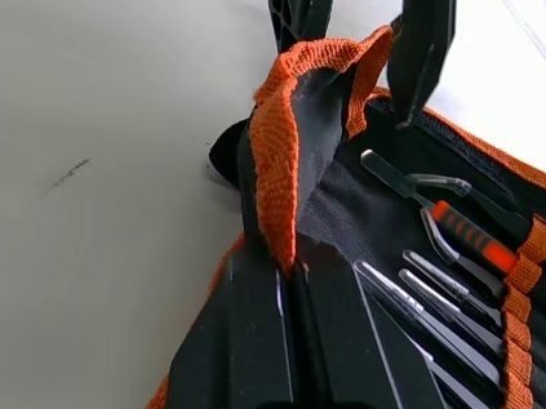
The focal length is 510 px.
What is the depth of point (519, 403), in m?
0.156
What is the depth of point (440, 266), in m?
0.184
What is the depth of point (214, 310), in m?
0.070
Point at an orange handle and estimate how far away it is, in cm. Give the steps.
Position in the image: (473, 238)
Endpoints: (433, 209), (512, 267)
Size in pixels = sqrt((512 - 433)**2 + (267 - 209)**2) = 98 px
True size ~ 3.7 cm
Depth = focal length * true size / size in pixels = 510 * 3.7 / 98 = 19.3 cm
